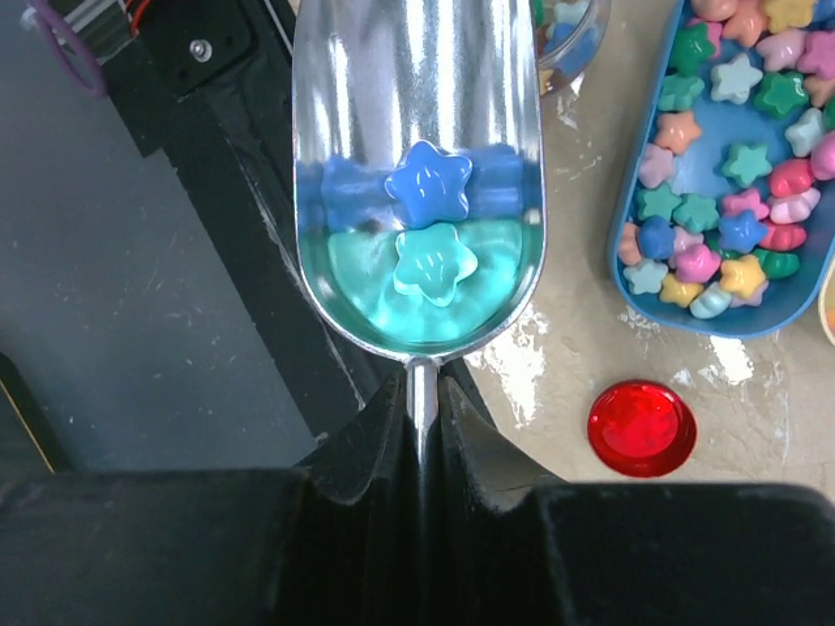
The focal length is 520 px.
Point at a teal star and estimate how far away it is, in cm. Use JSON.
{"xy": [435, 261], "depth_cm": 11.6}
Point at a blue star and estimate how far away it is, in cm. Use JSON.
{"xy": [431, 183], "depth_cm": 11.5}
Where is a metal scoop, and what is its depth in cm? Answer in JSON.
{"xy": [418, 104], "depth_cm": 11.4}
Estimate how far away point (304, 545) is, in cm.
3.9
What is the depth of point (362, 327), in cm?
11.9
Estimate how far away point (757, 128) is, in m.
0.27
